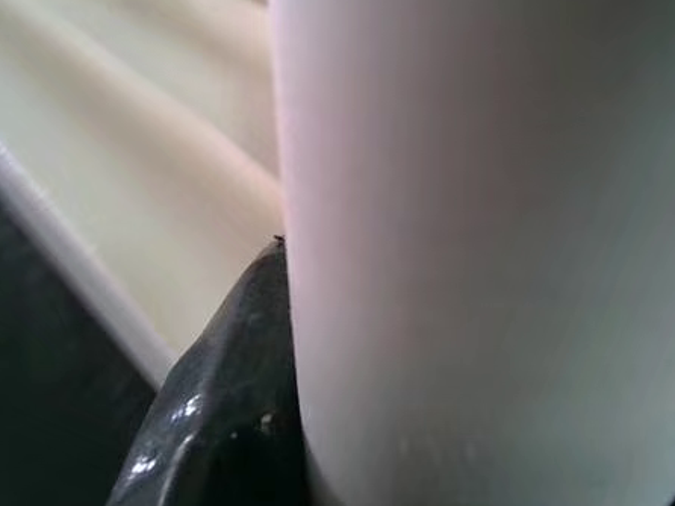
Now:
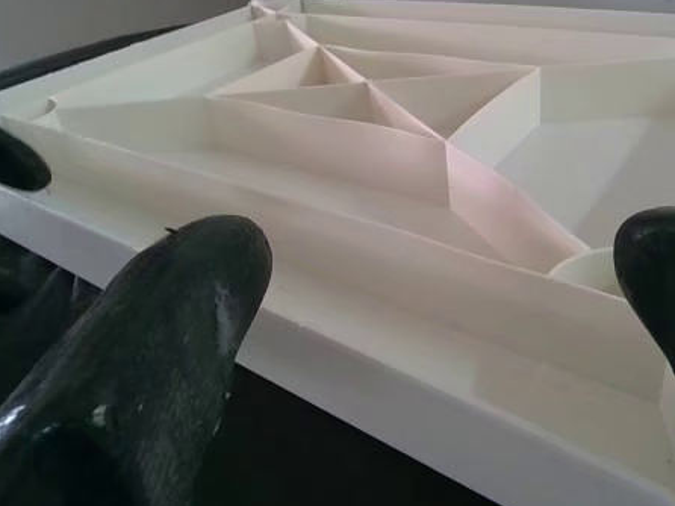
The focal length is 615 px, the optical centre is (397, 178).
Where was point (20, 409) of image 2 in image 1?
on the gripper
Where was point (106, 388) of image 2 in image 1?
on the gripper
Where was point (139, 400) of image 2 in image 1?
on the gripper
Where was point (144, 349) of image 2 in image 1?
on the gripper
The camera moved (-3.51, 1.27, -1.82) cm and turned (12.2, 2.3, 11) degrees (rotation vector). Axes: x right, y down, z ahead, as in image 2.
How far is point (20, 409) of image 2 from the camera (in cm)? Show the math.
In image 1: it moves with the camera, so can't triangulate
Estimated depth ≈ 5.8 cm
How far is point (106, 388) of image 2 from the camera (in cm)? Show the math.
In image 1: it moves with the camera, so can't triangulate
Estimated depth ≈ 6.0 cm
